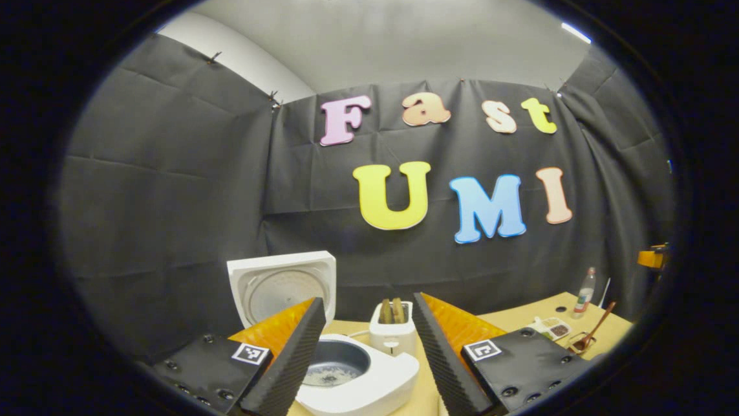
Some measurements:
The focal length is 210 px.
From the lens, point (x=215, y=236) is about 724 millimetres away.
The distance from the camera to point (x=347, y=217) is 942 millimetres.
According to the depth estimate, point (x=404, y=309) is 578 millimetres from the camera.
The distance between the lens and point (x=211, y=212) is 720 millimetres.
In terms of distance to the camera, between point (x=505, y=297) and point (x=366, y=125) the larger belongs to point (x=366, y=125).
